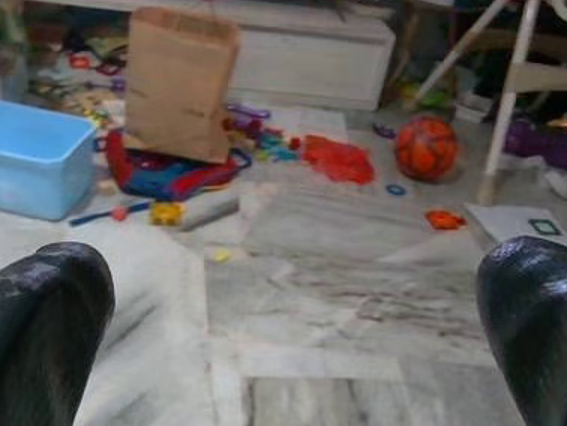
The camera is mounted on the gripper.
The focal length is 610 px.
the spot at (150, 219) farther than the spot at (267, 390) by	35 cm
the spot at (402, 339) depth (from camera)	121 cm
depth of the spot at (168, 216)	140 cm
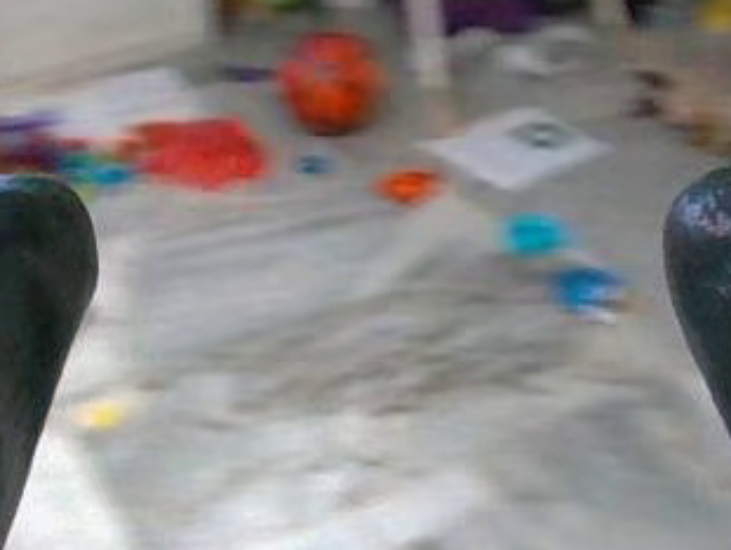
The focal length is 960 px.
the spot at (419, 417) depth (from camera)	115 cm
depth of the spot at (407, 391)	118 cm
